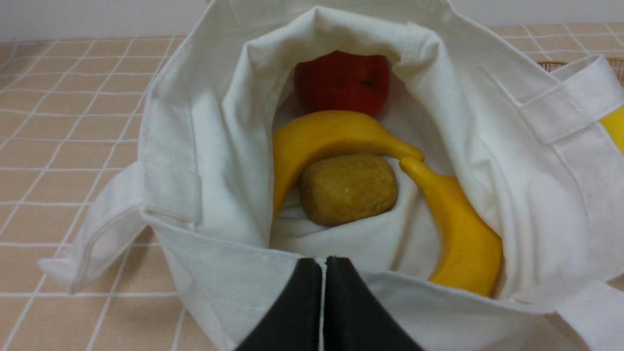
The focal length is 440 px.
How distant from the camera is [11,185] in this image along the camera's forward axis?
15.46 inches

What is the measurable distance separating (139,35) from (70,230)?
36.1 cm

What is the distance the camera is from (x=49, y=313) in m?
0.297

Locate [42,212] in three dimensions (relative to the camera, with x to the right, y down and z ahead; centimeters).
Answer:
(-22.5, 2.6, 36.8)

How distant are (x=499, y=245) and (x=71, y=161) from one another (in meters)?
0.376

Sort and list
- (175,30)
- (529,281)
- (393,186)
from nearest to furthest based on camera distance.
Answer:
(529,281)
(393,186)
(175,30)

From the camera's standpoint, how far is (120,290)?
310mm

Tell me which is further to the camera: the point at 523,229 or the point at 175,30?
the point at 175,30

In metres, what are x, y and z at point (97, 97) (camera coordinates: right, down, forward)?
(-0.245, -0.094, 0.501)

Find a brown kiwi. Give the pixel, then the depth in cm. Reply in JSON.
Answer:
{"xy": [348, 189], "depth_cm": 29.1}

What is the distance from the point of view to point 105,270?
32.1cm

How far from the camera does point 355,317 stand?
0.084m

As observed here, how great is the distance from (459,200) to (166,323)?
0.206 m

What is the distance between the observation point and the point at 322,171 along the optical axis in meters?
0.296

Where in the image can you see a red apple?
[341,83]

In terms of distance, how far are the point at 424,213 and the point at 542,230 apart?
3.66 inches

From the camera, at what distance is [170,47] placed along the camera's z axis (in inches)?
23.42

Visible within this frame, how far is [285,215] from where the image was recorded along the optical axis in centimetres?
31.1
